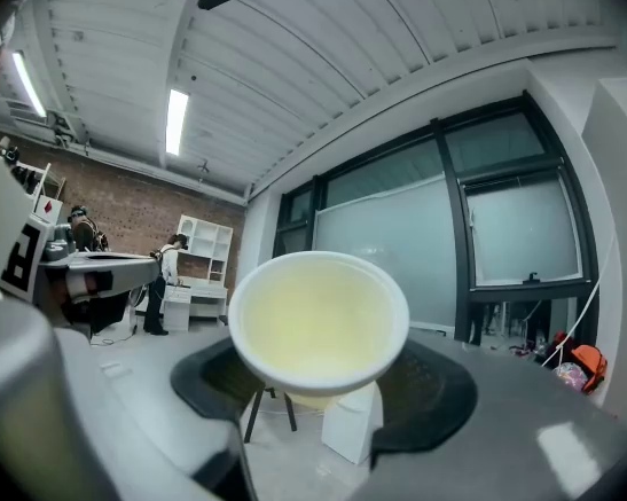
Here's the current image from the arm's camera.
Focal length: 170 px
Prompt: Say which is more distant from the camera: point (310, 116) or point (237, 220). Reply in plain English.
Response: That would be point (237, 220).

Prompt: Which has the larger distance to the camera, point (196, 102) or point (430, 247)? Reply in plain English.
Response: Point (196, 102) is more distant.

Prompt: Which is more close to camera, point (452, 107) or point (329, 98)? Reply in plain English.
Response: The closer one is point (452, 107).

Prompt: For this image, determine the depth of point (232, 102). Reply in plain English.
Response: Close to 1.44 m.

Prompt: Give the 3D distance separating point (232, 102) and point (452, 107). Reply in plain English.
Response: Around 2.19 m, point to point.

